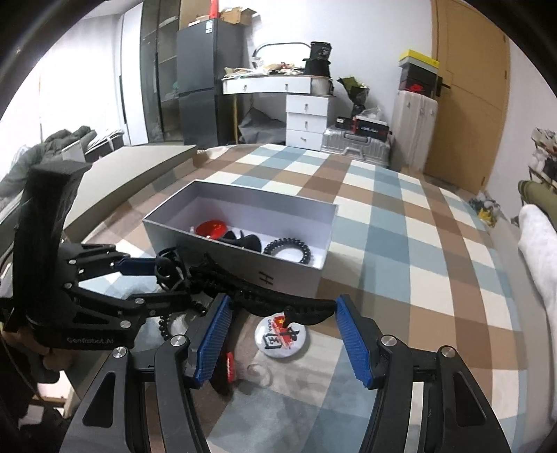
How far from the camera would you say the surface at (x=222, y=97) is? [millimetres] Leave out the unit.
1645
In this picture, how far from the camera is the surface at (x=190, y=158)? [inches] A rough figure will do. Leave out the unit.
17
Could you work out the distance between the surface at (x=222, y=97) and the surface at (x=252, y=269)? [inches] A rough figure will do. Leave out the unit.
83
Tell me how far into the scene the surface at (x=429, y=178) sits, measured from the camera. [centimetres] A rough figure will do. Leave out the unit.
166
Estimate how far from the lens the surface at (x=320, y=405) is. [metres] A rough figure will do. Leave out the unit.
0.13
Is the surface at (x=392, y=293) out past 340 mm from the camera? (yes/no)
No
